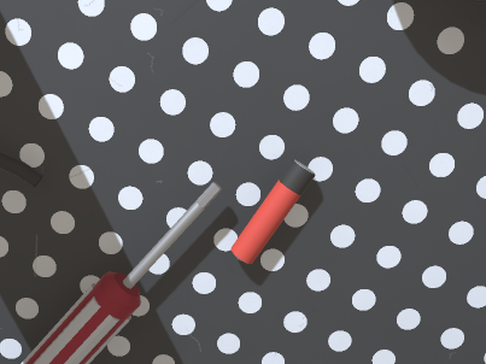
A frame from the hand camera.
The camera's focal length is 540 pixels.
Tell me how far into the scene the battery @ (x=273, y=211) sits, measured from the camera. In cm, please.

It's roughly 20.9 cm from the lens.

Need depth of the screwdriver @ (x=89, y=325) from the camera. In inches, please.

The camera is 8.1 in from the screwdriver @ (x=89, y=325).

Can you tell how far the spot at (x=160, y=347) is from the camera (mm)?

Close to 232 mm.

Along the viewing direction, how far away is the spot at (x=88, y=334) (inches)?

Somewhere near 8.1 in.

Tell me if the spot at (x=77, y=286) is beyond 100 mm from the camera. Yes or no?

Yes

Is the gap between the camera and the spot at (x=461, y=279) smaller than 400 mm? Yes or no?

Yes

